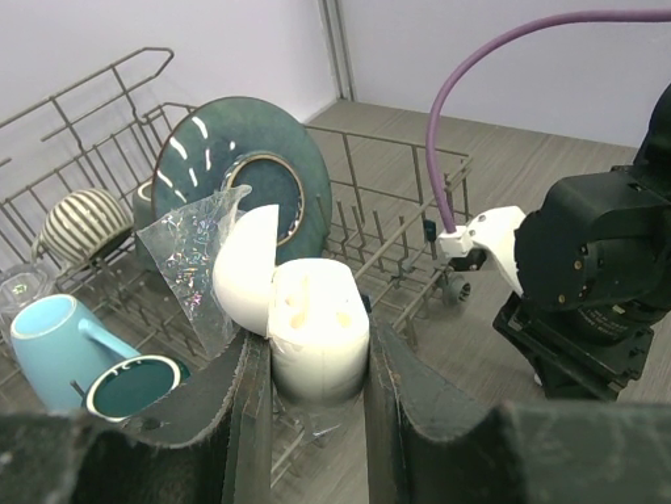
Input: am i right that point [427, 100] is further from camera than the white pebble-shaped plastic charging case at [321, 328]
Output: Yes.
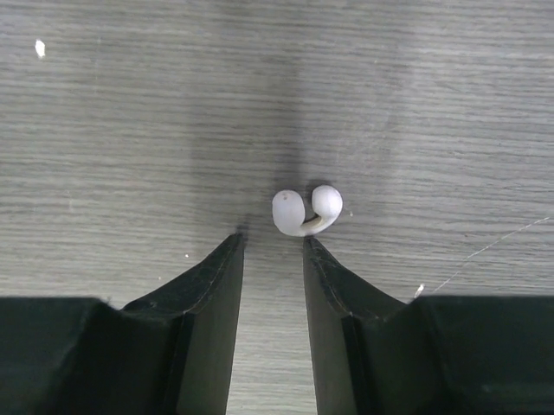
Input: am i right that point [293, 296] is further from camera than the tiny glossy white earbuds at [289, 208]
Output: Yes.
